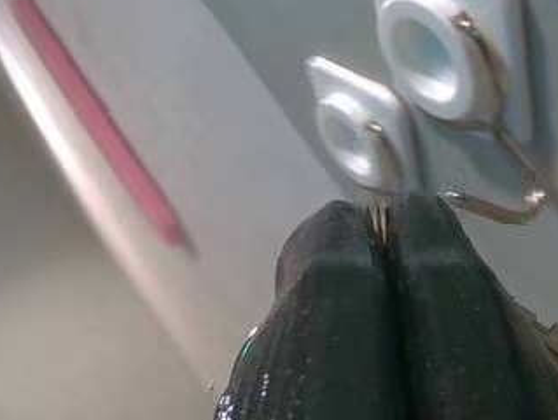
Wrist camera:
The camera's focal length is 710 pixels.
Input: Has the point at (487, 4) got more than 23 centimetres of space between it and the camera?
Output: No.
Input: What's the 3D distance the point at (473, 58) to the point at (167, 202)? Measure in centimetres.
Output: 52.9 centimetres.
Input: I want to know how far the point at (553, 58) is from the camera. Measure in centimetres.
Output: 12.4 centimetres.
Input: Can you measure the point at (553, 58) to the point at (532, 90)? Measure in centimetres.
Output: 1.1 centimetres.
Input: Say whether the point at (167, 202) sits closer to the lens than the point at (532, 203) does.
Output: No.
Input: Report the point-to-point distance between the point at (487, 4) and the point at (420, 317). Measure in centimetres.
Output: 7.6 centimetres.
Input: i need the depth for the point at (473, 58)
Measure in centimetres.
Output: 13.0 centimetres.
